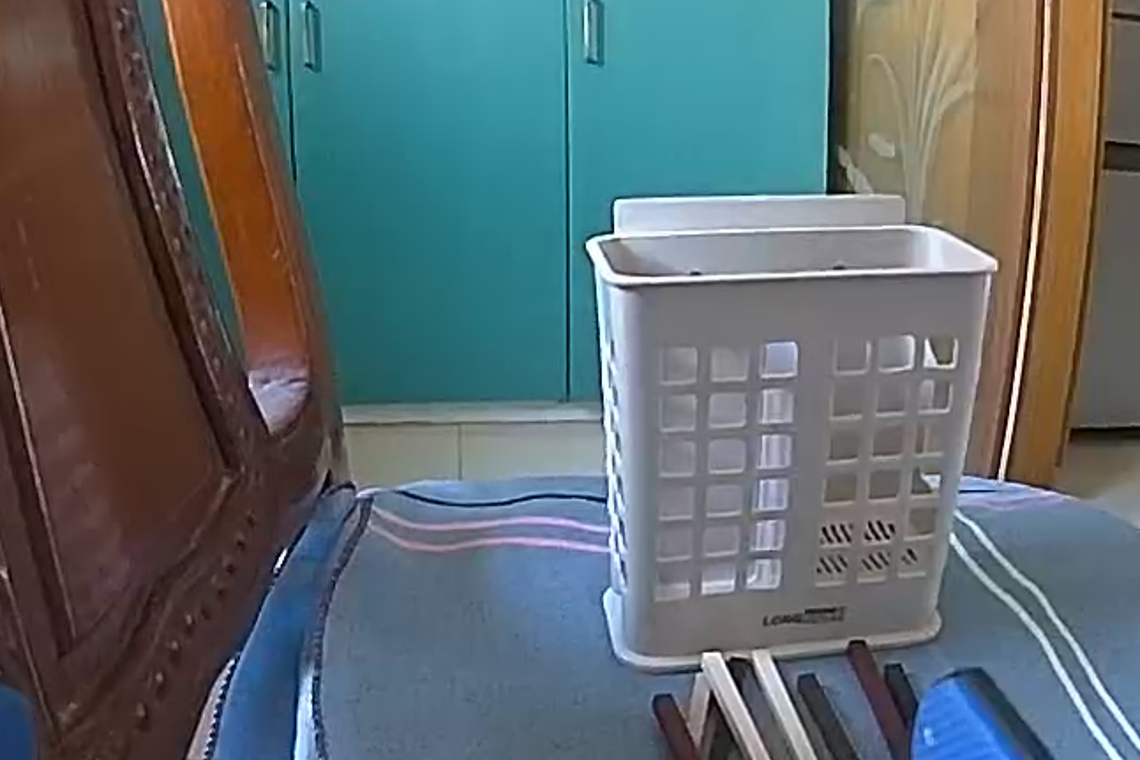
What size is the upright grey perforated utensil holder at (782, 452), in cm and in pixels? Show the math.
Actual size ≈ 17.2 cm
Opposite edges: (786, 194), (814, 652)
Size in the image = √((814 - 786)² + (652 - 194)²) = 459 px
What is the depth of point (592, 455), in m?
1.599
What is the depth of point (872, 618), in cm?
37.0
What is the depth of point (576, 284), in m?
1.652
